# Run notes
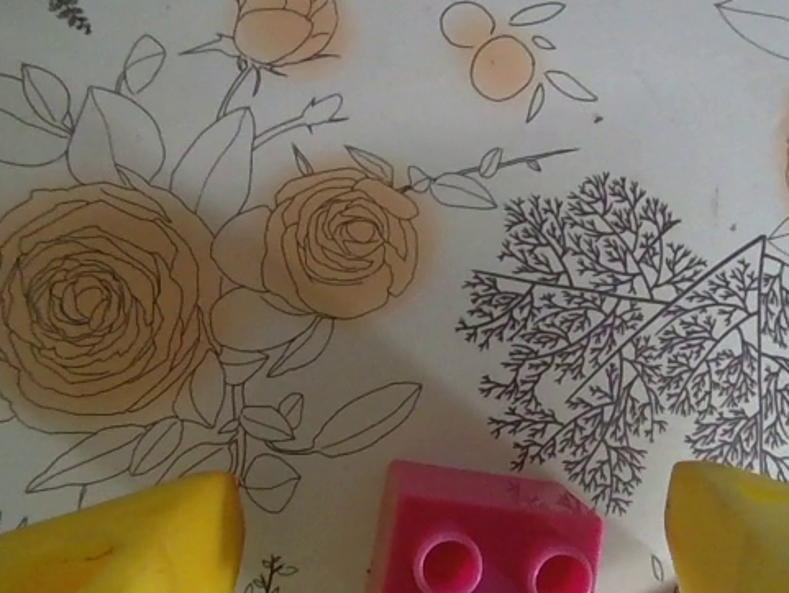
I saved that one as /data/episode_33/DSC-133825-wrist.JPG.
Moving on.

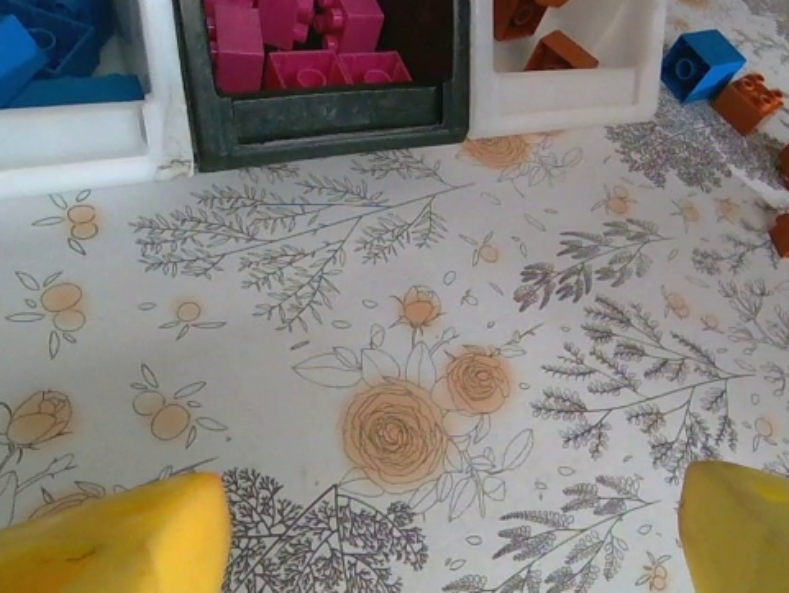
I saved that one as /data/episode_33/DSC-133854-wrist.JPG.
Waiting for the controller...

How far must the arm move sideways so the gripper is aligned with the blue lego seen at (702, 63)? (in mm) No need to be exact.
right 161 millimetres
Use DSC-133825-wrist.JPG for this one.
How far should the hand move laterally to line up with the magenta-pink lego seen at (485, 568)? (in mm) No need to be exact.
right 5 millimetres
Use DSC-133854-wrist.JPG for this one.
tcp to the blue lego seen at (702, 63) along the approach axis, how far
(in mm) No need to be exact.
346 millimetres
